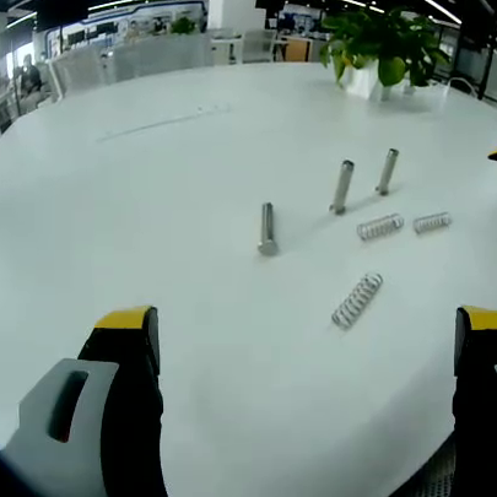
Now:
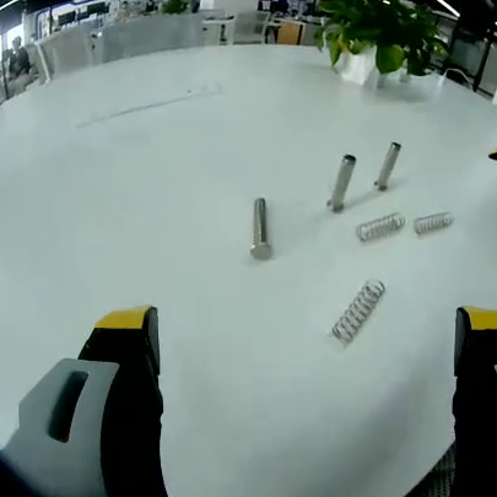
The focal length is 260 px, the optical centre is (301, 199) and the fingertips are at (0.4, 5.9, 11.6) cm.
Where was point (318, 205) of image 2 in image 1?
[322, 209]
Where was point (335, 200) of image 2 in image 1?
[337, 204]
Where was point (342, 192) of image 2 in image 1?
[343, 195]
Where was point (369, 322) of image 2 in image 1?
[368, 310]
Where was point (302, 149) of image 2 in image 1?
[306, 159]
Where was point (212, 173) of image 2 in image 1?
[222, 182]
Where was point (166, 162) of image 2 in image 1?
[178, 174]
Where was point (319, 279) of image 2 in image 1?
[321, 273]
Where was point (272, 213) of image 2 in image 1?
[278, 216]
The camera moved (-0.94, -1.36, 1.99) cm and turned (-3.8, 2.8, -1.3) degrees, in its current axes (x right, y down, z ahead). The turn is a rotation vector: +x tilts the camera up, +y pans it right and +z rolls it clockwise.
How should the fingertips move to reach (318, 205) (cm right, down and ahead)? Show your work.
Same point in image 1: (322, 209)
Lens distortion: small
Corrected for the turn = (322, 209) rotated by (3.8, -2.8, 1.3) degrees = (309, 192)
Parallax in y = 192 - 205 = -13 px
Pixels from centre = 192 - 199 = -7 px
Depth = (focal length * move down - pixels from centre * move ahead) / parallax = (260 * (-1.36) - (-7) * 1.99) / (-13) = (-353.6 - (-13.93)) / (-13) = -339.67 / (-13) = 26.1 cm
Right of the camera = (x - centre x) * depth / focal length = (318 - 301) * 26.1 / 260 = 1.7 cm
Down from the camera = (y - centre y) * depth / focal length = (205 - 199) * 26.1 / 260 = 0.6 cm
Offset = (right, down, depth) - fingertips = (1.7, 0.6, 26.1) - (0.4, 5.9, 11.6) = (1.3, -5.3, 14.5) cm
Would the fingertips close on that exact spot? no
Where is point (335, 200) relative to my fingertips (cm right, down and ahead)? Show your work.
Same point in image 1: (337, 204)
Lens distortion: small
Corrected for the turn = (337, 204) rotated by (3.8, -2.8, 1.3) degrees = (324, 187)
Parallax in y = 187 - 200 = -13 px
Pixels from centre = 187 - 199 = -12 px
Depth = (focal length * move down - pixels from centre * move ahead) / parallax = (260 * (-1.36) - (-12) * 1.99) / (-13) = (-353.6 - (-23.88)) / (-13) = -329.72 / (-13) = 25.4 cm
Right of the camera = (x - centre x) * depth / focal length = (335 - 301) * 25.4 / 260 = 3.3 cm
Down from the camera = (y - centre y) * depth / focal length = (200 - 199) * 25.4 / 260 = 0.1 cm
Offset = (right, down, depth) - fingertips = (3.3, 0.1, 25.4) - (0.4, 5.9, 11.6) = (2.9, -5.8, 13.8) cm
Would the fingertips close on that exact spot? no
